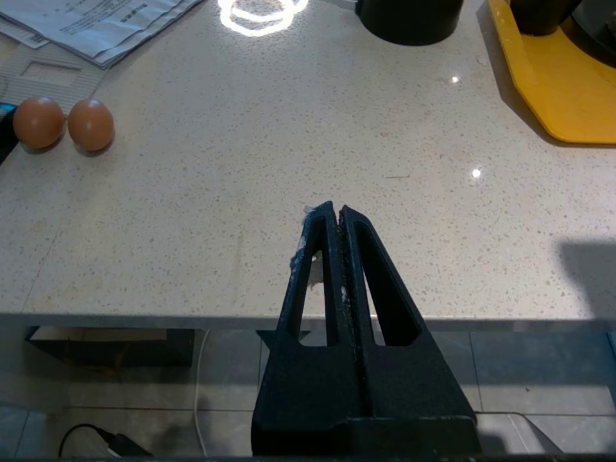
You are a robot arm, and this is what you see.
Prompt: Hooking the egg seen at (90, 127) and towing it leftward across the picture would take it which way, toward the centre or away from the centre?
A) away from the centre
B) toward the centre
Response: A)

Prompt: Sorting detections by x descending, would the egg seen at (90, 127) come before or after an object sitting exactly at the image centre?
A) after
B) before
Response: A)

